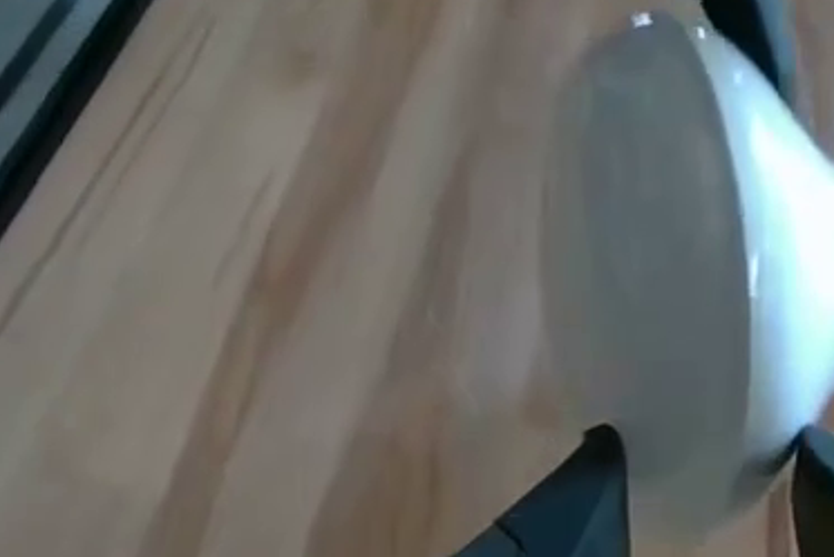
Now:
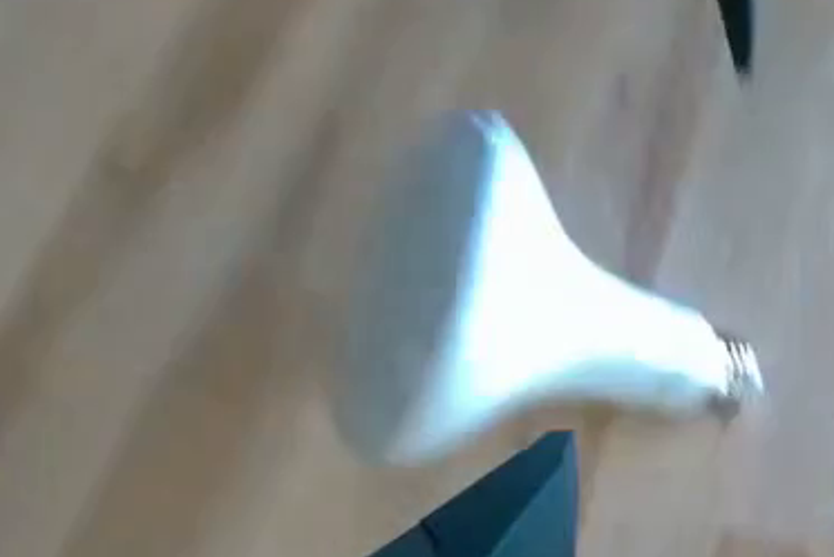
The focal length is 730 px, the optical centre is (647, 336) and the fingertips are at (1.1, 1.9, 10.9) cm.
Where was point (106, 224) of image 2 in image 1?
[259, 341]
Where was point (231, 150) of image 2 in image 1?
[366, 233]
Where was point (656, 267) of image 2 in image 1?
out of view
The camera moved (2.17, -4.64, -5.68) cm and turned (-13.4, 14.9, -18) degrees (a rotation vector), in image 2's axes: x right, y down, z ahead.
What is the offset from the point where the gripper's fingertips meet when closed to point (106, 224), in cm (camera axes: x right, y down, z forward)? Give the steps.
Same point in image 1: (259, 341)
Lens distortion: small
Without the rotation = (259, 341) rotated by (13.4, -14.9, 18) degrees = (-5, -38)
Shift in y = -38 - 224 = -262 px
Pixels from centre = -38 - 336 = -374 px
Depth = (focal length * move down - pixels from centre * move ahead) / shift = (730 * (-4.64) - (-374) * (-5.68)) / (-262) = (-3387.2 - 2124.32) / (-262) = -5511.52 / (-262) = 21.0 cm
Right of the camera ≈ -15.8 cm
Down from the camera ≈ -3.3 cm
From the fingertips = (right, down, depth) - fingertips = (-15.8, -3.3, 21.0) - (1.1, 1.9, 10.9) = (-16.9, -5.2, 10.1) cm
Between the fingers? no
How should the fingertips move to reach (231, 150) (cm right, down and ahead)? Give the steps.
Same point in image 1: (366, 233)
Lens distortion: small
Without the rotation = (366, 233) rotated by (13.4, -14.9, 18) degrees = (174, -119)
Shift in y = -119 - 150 = -269 px
Pixels from centre = -119 - 336 = -455 px
Depth = (focal length * move down - pixels from centre * move ahead) / shift = (730 * (-4.64) - (-455) * (-5.68)) / (-269) = (-3387.2 - 2584.4) / (-269) = -5971.6 / (-269) = 22.2 cm
Right of the camera ≈ -12.8 cm
Down from the camera ≈ -5.7 cm
From the fingertips = (right, down, depth) - fingertips = (-12.8, -5.7, 22.2) - (1.1, 1.9, 10.9) = (-13.9, -7.6, 11.3) cm
Between the fingers? no
